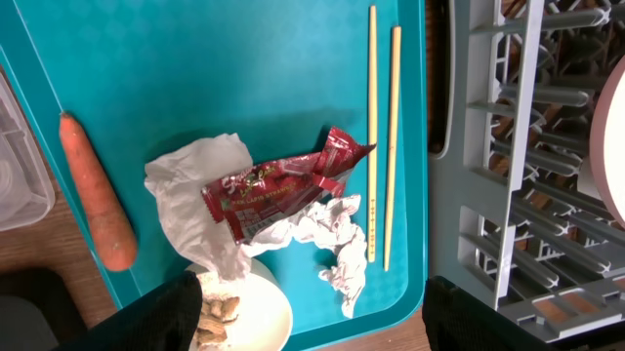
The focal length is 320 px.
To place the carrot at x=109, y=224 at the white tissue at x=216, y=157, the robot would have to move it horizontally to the right in the image.
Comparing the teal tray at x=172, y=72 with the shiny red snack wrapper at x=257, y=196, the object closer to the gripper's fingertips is the shiny red snack wrapper.
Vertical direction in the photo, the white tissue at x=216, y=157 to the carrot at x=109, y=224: down.
